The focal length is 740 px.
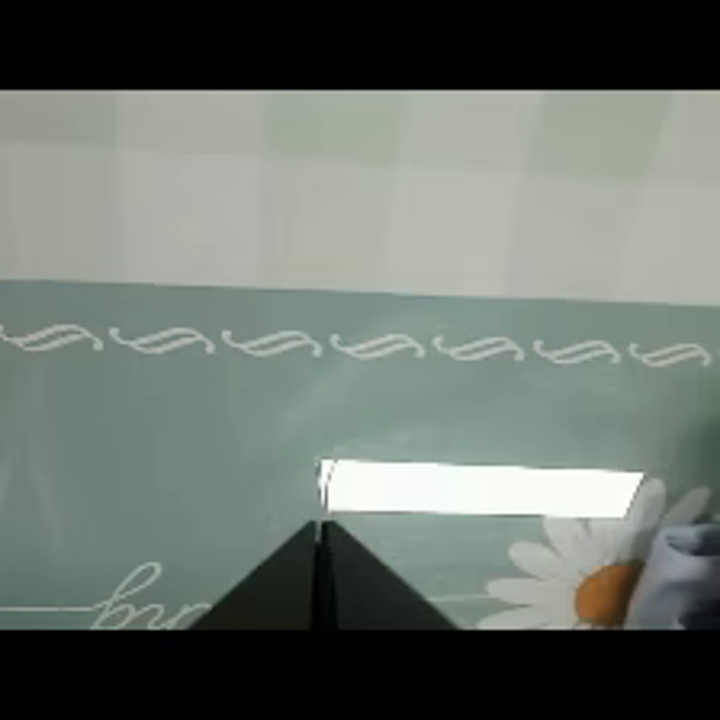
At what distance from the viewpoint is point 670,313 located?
0.272 m

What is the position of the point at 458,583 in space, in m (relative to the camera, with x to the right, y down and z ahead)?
(0.064, 0.081, 0.325)

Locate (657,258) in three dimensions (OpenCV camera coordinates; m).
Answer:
(0.121, -0.050, 0.260)

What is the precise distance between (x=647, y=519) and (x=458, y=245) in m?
0.156

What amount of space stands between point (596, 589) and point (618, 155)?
193 millimetres

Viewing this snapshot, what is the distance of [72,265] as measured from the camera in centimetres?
23.7

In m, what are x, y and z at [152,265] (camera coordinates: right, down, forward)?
(-0.052, -0.044, 0.240)

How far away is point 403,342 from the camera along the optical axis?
265 mm

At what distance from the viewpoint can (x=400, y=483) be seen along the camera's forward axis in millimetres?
296

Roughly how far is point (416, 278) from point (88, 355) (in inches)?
4.56

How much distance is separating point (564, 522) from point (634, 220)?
13.0 cm

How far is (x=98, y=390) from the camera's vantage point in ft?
0.854

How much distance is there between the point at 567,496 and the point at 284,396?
12.9cm

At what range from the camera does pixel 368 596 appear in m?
0.144

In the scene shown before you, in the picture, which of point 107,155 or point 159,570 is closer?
point 107,155

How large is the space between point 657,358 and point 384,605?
0.630ft

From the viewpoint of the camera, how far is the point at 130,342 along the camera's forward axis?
9.95 inches

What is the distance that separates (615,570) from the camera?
0.330 m

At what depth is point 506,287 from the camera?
0.259 meters

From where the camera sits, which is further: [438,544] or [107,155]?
[438,544]
